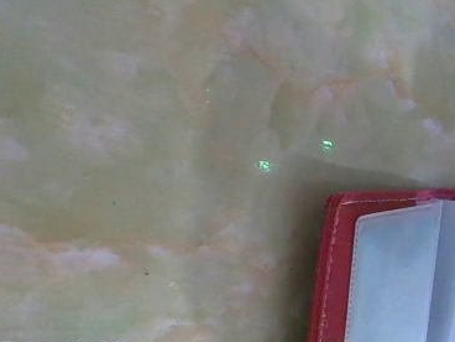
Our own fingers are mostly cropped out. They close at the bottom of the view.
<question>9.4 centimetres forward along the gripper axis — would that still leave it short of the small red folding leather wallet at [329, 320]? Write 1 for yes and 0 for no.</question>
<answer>0</answer>
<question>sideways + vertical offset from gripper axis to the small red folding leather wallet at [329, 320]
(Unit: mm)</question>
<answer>36 to the right, then 40 down</answer>
